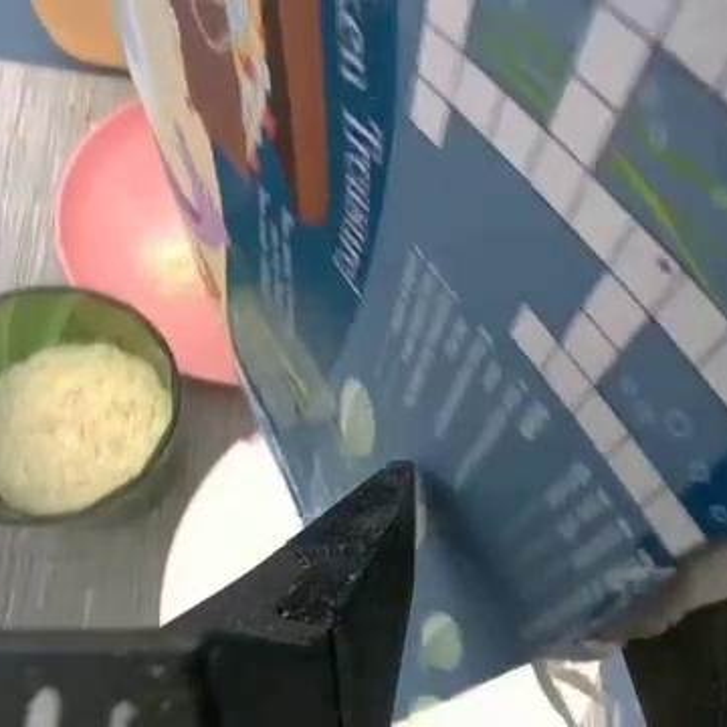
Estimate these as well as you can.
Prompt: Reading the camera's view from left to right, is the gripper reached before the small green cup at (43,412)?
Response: No.

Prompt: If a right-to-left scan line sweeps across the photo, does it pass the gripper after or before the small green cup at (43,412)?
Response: Before.

